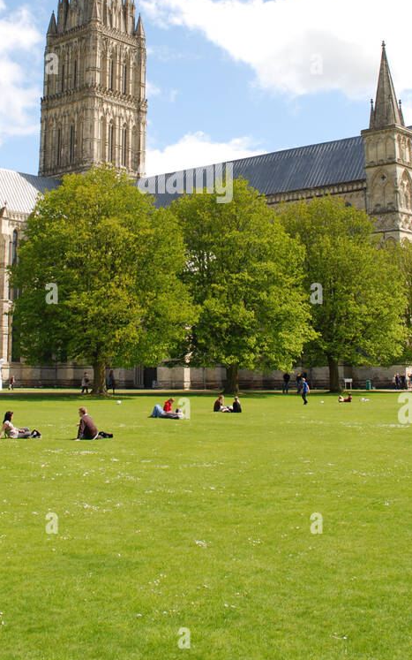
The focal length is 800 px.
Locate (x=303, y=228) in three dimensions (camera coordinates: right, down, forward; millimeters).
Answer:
(6961, -7304, 56892)

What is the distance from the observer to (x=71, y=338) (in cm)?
4398

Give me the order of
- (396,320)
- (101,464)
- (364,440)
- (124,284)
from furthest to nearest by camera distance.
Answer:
(396,320) > (124,284) > (364,440) > (101,464)

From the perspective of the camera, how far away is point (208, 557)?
30.4 feet

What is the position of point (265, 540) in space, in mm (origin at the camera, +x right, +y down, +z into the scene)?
(719, 2500, 10092)

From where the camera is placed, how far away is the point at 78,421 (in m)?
28.2

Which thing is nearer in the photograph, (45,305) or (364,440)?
(364,440)

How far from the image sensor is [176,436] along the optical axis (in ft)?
76.3

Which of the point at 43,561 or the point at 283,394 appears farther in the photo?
the point at 283,394

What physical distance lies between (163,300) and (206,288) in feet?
18.7

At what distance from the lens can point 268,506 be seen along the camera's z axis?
12146 mm

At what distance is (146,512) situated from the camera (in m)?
11.7

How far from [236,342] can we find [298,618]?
40456 mm

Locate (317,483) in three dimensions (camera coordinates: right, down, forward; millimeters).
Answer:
(1893, 2578, 14165)

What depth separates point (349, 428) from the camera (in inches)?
1010

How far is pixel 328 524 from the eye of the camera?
1099 cm

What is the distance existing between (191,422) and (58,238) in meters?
19.6

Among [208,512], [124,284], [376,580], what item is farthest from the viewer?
[124,284]

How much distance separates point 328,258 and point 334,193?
18571 mm

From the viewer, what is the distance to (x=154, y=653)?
21.6 feet

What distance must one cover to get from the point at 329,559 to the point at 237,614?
2.06 meters

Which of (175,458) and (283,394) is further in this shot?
(283,394)

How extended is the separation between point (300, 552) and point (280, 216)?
51258 mm
